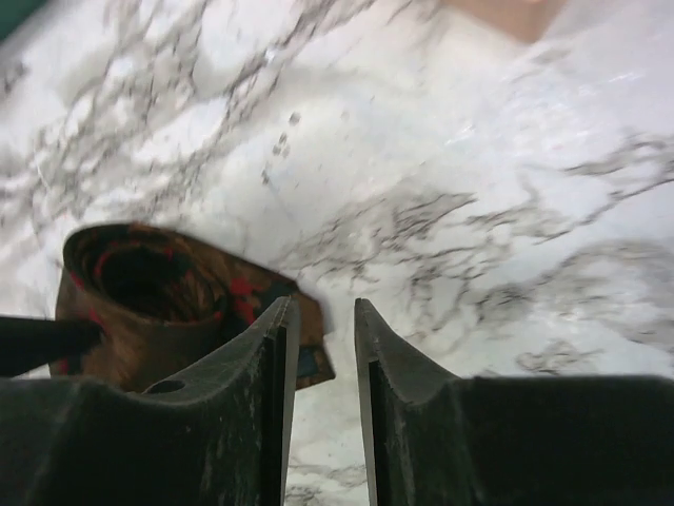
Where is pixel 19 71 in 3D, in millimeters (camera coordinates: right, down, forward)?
(-224, -129, 285)

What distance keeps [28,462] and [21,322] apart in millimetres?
178

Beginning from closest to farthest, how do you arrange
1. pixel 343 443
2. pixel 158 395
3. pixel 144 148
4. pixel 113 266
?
pixel 158 395, pixel 113 266, pixel 343 443, pixel 144 148

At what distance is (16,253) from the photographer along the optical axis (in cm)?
30.7

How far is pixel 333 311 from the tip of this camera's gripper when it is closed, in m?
0.076

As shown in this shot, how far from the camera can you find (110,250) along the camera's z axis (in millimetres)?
210

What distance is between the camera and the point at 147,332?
0.179 meters

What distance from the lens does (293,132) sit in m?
0.221

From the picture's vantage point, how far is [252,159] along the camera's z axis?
0.231 metres

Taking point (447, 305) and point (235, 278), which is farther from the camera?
point (235, 278)

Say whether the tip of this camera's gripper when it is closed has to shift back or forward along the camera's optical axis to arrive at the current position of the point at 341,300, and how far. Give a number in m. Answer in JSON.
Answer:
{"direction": "forward", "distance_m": 0.073}

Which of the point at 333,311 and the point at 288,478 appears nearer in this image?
the point at 333,311

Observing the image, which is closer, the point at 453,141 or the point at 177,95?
the point at 453,141

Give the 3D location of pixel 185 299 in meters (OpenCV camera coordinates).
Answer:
(-0.087, 0.025, 0.233)

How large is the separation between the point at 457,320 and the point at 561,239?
60mm

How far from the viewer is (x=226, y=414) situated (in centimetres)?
6.1

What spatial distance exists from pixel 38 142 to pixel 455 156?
28.4 cm

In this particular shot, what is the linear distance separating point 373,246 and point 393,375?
0.452 ft

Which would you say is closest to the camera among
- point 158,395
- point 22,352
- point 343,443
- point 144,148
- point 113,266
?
point 158,395

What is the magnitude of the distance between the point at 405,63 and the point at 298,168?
0.074 meters

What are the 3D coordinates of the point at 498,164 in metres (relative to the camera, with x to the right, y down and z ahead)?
(0.072, -0.042, 0.188)

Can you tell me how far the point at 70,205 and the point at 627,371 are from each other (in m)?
0.341

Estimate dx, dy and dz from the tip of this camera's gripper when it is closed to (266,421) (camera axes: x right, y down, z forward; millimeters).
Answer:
(-10, 17, -59)

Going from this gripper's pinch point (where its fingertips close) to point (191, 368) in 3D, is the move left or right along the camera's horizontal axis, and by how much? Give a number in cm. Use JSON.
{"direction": "left", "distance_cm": 2.5}

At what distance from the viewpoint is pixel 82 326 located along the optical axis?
0.596 ft

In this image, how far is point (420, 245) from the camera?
0.670ft

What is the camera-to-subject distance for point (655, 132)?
0.166 m
